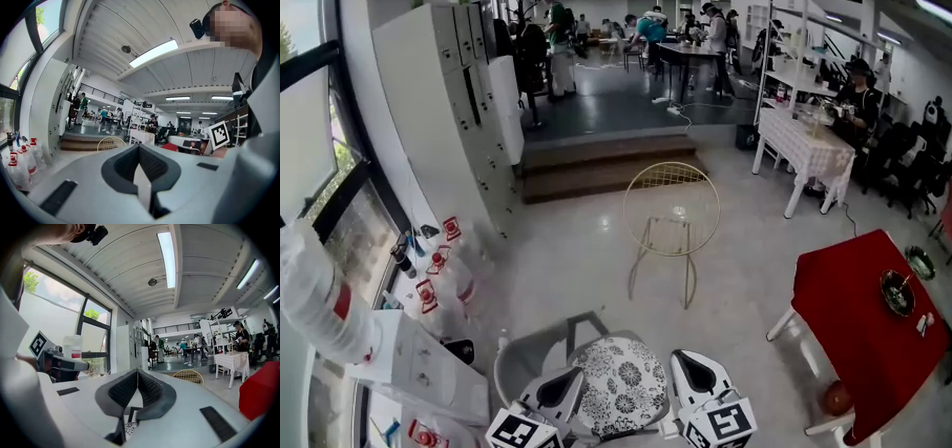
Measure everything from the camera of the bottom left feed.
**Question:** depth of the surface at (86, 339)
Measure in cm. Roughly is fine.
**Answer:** Looks like 131 centimeters.

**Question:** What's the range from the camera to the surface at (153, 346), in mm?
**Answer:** I'd estimate 3097 millimeters.

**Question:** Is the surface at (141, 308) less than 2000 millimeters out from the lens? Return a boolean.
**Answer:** false

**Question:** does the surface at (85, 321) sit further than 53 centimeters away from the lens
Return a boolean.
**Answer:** true

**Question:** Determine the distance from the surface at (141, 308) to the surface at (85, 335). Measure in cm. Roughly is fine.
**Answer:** Straight line: 220 centimeters.

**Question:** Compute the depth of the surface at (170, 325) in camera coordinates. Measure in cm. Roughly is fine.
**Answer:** About 585 centimeters from the camera.

